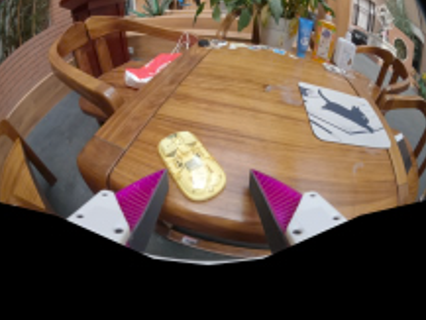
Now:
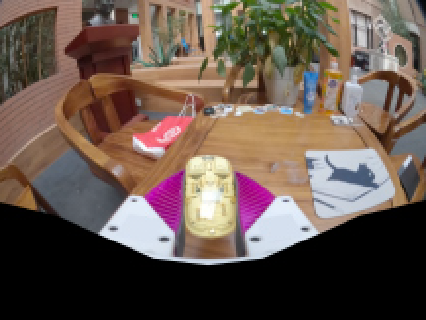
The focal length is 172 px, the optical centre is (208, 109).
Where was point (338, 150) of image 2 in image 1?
[331, 89]
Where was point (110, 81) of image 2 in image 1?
[105, 22]
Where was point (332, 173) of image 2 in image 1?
[326, 104]
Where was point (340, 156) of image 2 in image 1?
[333, 94]
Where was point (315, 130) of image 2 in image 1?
[307, 69]
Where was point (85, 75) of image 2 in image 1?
[79, 23]
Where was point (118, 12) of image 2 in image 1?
out of view
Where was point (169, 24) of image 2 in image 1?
out of view
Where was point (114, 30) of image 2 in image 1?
out of view
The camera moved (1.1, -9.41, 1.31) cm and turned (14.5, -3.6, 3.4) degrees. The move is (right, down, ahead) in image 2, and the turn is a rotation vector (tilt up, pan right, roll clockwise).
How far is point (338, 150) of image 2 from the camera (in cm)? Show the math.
Match in image 1: (331, 89)
Lens distortion: too large to triangulate
Depth ≈ 36.2 cm
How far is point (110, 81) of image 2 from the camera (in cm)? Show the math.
Match in image 1: (105, 22)
Lens distortion: too large to triangulate
Depth ≈ 91.8 cm
